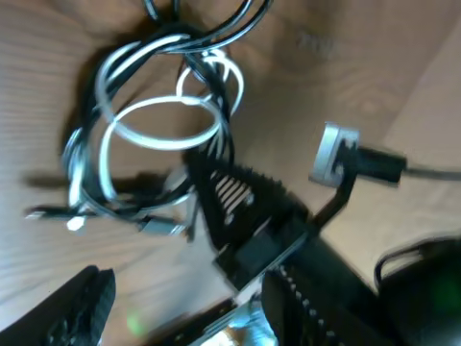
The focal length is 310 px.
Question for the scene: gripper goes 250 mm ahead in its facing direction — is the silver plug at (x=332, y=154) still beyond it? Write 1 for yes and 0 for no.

0

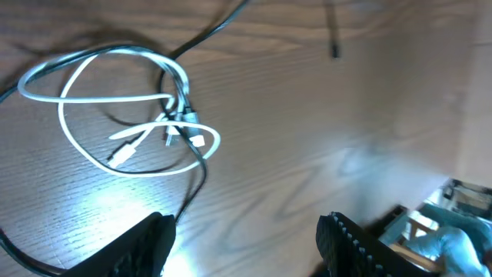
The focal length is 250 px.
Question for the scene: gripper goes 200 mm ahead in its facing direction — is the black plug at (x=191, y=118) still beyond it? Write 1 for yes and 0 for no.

0

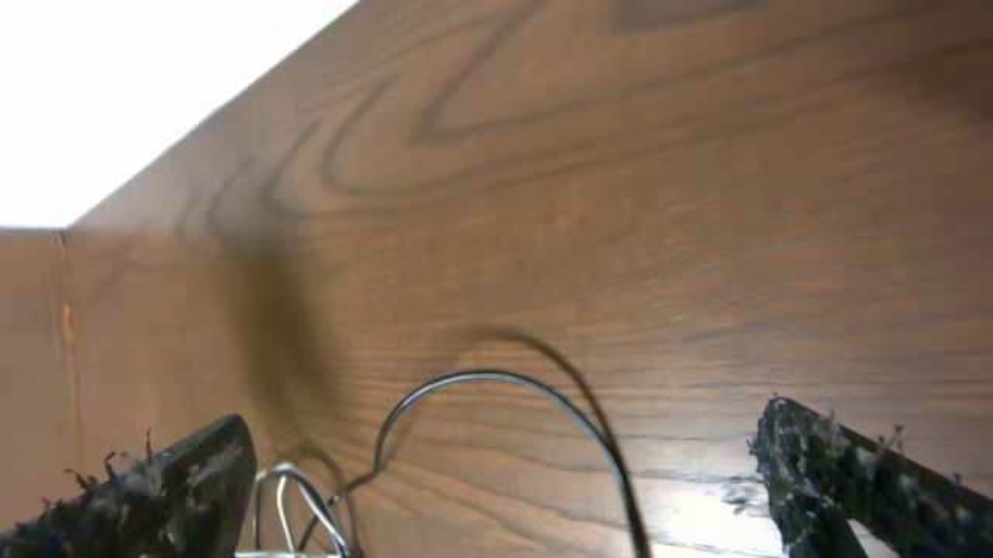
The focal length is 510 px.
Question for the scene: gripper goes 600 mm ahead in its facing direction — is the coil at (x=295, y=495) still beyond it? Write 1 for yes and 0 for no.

0

